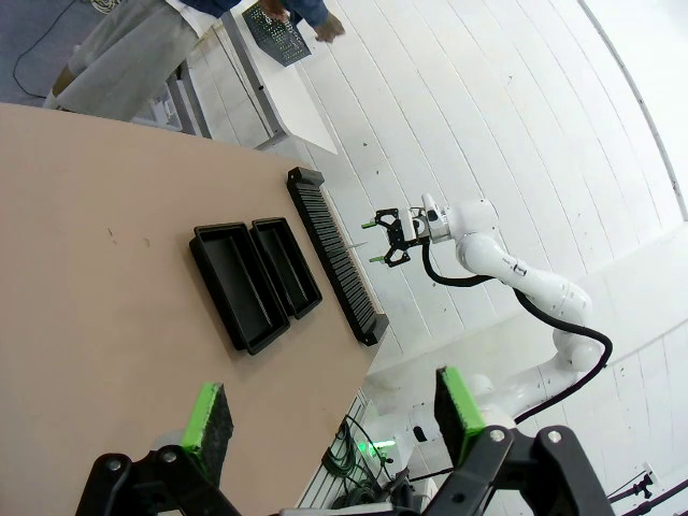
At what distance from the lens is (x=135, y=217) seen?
0.437 metres

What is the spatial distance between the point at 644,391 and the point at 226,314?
2459mm

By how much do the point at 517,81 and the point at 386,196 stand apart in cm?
98.8

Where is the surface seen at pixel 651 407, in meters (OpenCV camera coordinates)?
(1.933, 0.906, 1.754)

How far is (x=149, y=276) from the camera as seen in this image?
424mm

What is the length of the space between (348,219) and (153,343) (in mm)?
1827

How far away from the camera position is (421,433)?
100.7cm

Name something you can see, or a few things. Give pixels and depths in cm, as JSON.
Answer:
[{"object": "trays", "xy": [238, 285], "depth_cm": 58.6}]

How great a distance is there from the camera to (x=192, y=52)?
2387mm

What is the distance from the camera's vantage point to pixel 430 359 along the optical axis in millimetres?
2103

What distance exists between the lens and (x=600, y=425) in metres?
1.871

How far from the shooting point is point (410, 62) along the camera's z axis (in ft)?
6.459

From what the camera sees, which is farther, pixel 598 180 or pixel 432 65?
pixel 432 65

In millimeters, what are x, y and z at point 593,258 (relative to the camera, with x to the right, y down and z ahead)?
(1355, -23, 1799)

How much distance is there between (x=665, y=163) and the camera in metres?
1.596

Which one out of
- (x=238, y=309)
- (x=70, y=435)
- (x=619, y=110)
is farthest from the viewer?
(x=619, y=110)

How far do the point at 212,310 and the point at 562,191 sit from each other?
1.925 m

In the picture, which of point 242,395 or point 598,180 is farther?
point 598,180
